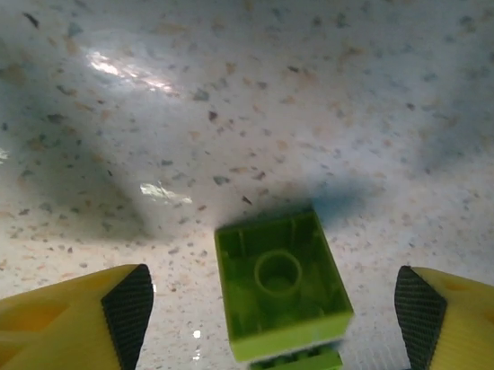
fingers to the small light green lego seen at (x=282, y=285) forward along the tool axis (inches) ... 0.2
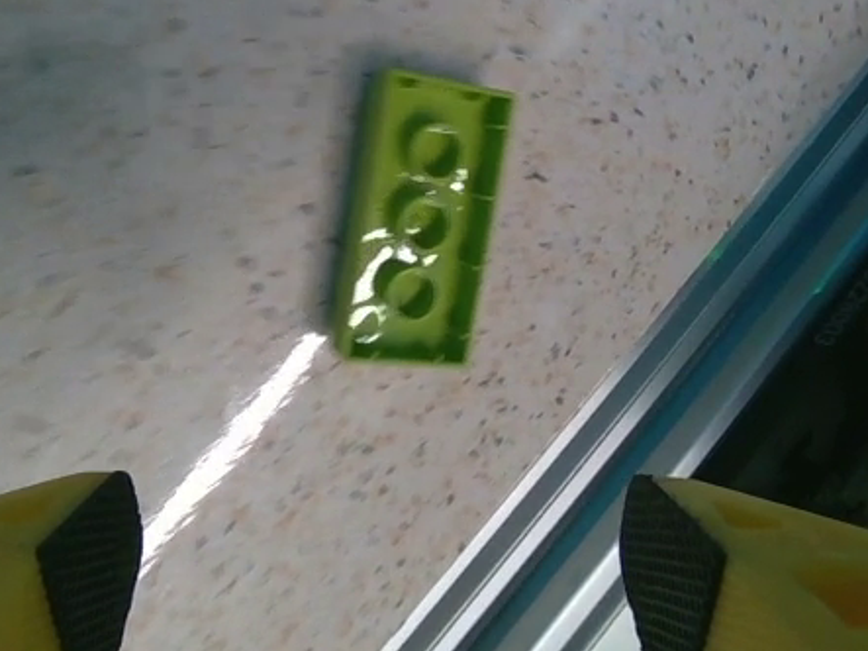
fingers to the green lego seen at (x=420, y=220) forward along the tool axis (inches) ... 3.4
